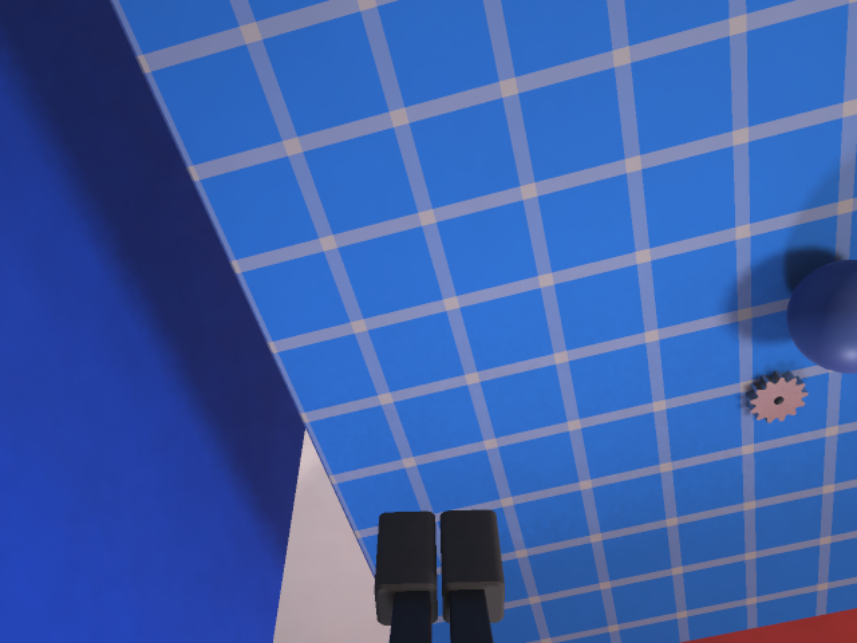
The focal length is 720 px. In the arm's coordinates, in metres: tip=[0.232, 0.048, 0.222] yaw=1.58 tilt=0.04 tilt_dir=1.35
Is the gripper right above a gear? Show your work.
Gear: pixel (775, 395)
Spot straight below the gripper: (405, 99)
Error right in the picture ≈ 0.240 m
Error up in the picture ≈ -0.202 m
Picture right, in the arm's axes = (cos(yaw), sin(yaw)) = (cos(1.58), sin(1.58)) = (-0.009, 1.000)
Picture up, in the arm's axes = (-sin(yaw), cos(yaw)) = (-1.000, -0.009)
Move = error right · picture right + error up · picture up = 0.240 · (-0.009, 1.000) + (-0.202) · (-1.000, -0.009) = (0.200, 0.242) m
Goal = tip + move = (0.232, 0.048) + (0.200, 0.242) = (0.432, 0.290) m
Length of the move = √(0.200² + 0.242²) = 0.314 m
Lined up (within 0.02 m)? 0.314 ≥ 0.02, so no
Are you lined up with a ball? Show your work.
Ball: pixel (826, 316)
Spot straight below the gripper: (405, 99)
Error right in the picture ≈ 0.228 m
Error up in the picture ≈ -0.113 m
Picture right, in the arm's axes = (cos(yaw), sin(yaw)) = (cos(1.58), sin(1.58)) = (-0.009, 1.000)
Picture up, in the arm's axes = (-sin(yaw), cos(yaw)) = (-1.000, -0.009)
Move = error right · picture right + error up · picture up = 0.228 · (-0.009, 1.000) + (-0.113) · (-1.000, -0.009) = (0.111, 0.229) m
Goal = tip + move = (0.232, 0.048) + (0.111, 0.229) = (0.343, 0.277) m
Length of the move = √(0.111² + 0.229²) = 0.254 m
Lined up (within 0.02 m)? 0.254 ≥ 0.02, so no
